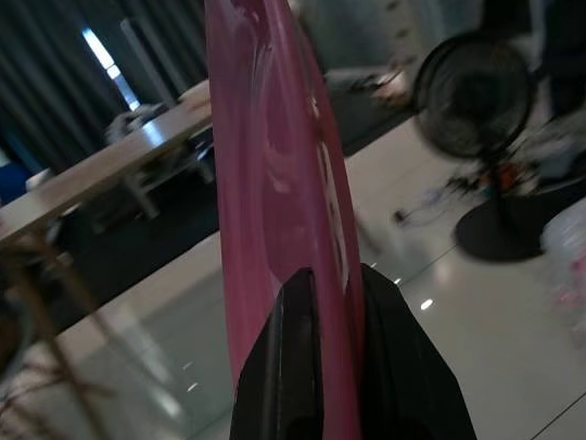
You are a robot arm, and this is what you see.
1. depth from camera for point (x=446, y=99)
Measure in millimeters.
Approximately 1119mm.
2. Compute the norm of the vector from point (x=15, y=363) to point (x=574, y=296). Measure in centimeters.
It's about 130.6cm.
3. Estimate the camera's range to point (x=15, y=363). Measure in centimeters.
Looks like 111.1cm.
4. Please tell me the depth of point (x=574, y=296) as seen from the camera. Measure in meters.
I'd estimate 0.855m.
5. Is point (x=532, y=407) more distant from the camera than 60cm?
yes
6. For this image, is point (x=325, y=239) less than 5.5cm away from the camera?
no
